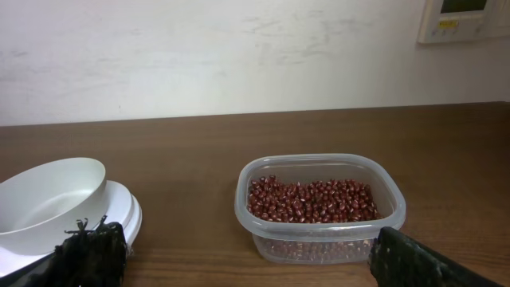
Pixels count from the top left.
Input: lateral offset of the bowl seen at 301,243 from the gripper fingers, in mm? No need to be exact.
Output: right 43 millimetres
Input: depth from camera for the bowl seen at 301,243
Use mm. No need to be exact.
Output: 229 millimetres
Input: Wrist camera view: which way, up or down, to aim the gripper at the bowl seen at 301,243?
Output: down
